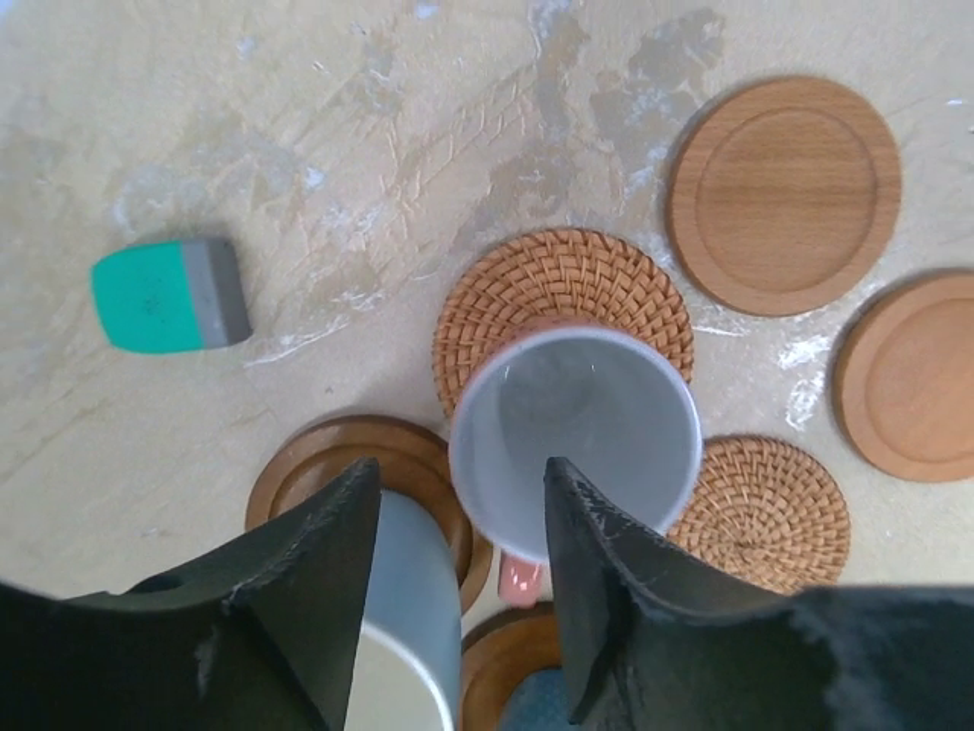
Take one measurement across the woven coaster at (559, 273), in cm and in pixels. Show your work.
Real span: about 10.0 cm
Edge pixels: (437, 331), (681, 296)
Span in the image = sqrt((681 - 437)^2 + (331 - 296)^2) = 246 px
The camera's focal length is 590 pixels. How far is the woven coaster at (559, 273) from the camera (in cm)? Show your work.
Depth = focal length * real span / span in the image = 590 * 10.0 / 246 = 24.0 cm
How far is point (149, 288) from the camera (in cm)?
22.6
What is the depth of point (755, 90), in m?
0.22
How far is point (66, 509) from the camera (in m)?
0.27
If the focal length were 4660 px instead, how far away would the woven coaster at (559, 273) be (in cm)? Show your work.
Depth = focal length * real span / span in the image = 4660 * 10.0 / 246 = 189.4 cm
